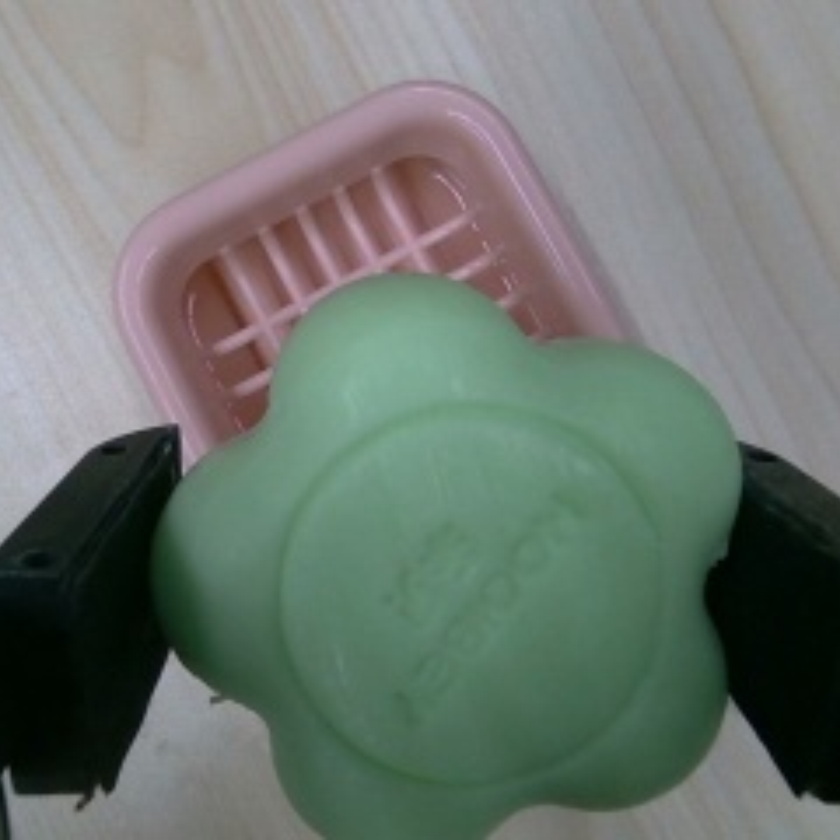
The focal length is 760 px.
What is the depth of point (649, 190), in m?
0.176
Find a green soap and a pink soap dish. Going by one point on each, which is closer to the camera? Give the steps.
Green soap: at (439, 547), depth ≈ 7.0 cm
Pink soap dish: at (397, 190), depth ≈ 15.4 cm
Comparison: 7.0 < 15.4
Answer: green soap
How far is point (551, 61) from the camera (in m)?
0.177
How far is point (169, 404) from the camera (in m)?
0.144
